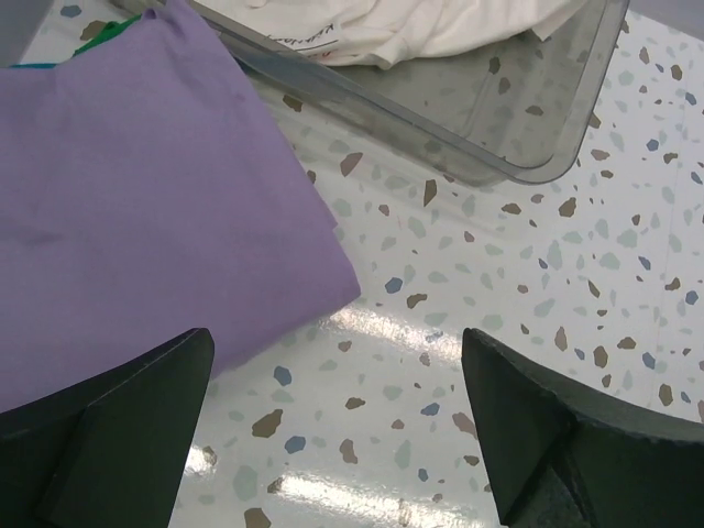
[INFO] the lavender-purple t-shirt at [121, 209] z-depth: 25.5 cm
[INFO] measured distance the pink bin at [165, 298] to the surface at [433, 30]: not in view
